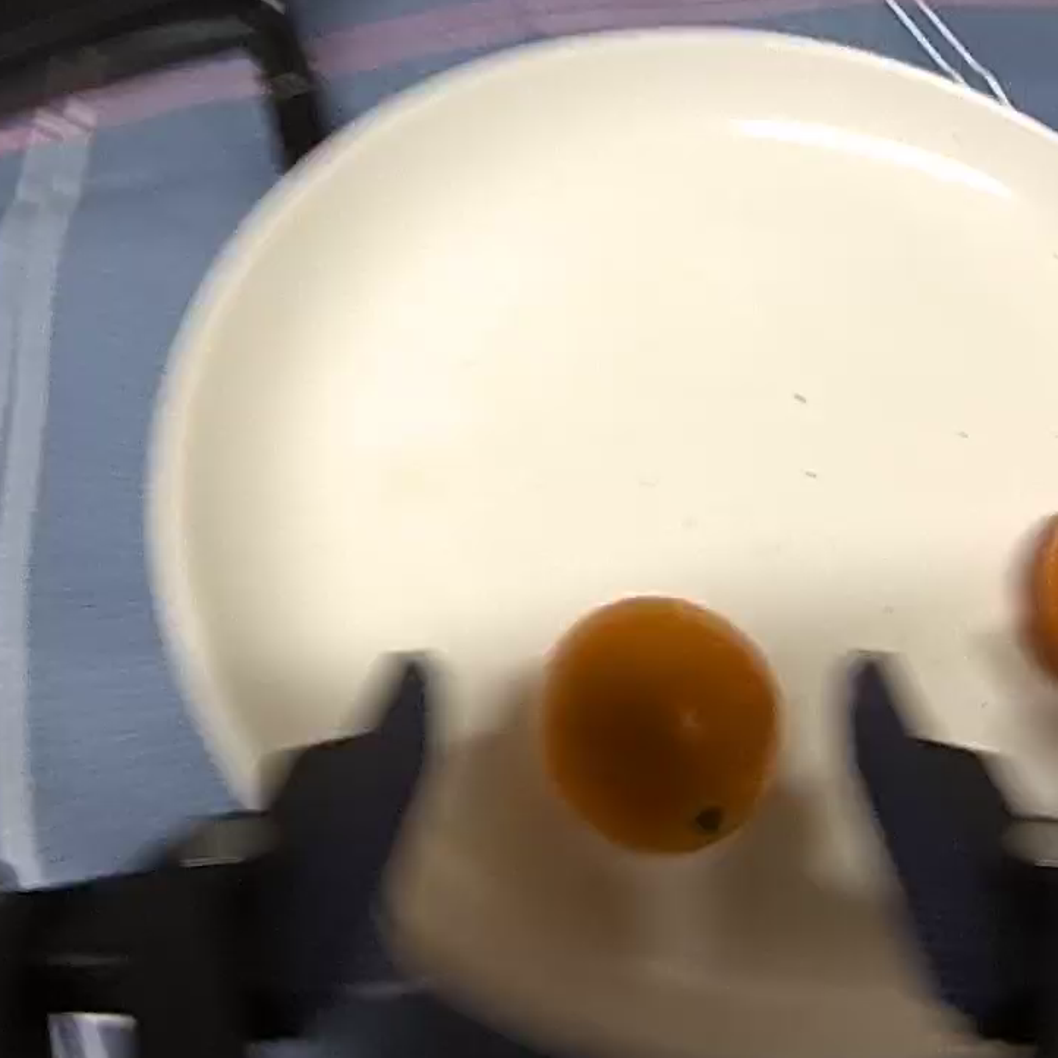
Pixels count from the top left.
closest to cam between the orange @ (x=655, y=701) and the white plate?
I'd say the orange.
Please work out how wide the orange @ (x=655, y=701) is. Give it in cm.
Probably around 3.5 cm.
